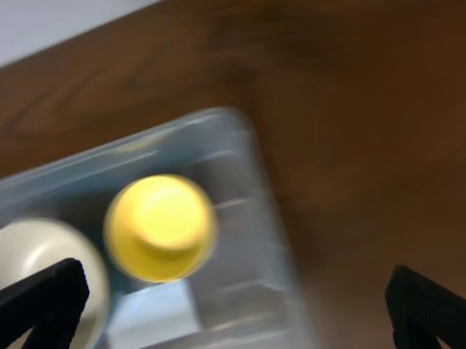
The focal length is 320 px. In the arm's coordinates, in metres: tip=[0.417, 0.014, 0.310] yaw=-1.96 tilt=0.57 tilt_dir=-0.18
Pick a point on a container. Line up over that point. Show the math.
Container: pixel (199, 146)
Going straight down, the gripper lands at: (265, 230)
Gap right in the image ≈ -0.075 m
Gap up in the image ≈ 0.101 m
Image right, in the arm's axes = (cos(yaw), sin(yaw)) = (cos(-1.96), sin(-1.96)) = (-0.379, -0.925)
Image up, in the arm's axes = (-sin(yaw), cos(yaw)) = (0.925, -0.379)
Move = gap right * image right + gap up * image up = -0.075 * (-0.379, -0.925) + 0.101 * (0.925, -0.379) = (0.122, 0.031) m
New position = tip + move = (0.417, 0.014) + (0.122, 0.031) = (0.539, 0.045) m
Distance to move = sqrt(0.122^2 + 0.031^2) = 0.126 m
Lined up before the move (within 0.02 m)? 0.126 >= 0.02, so no
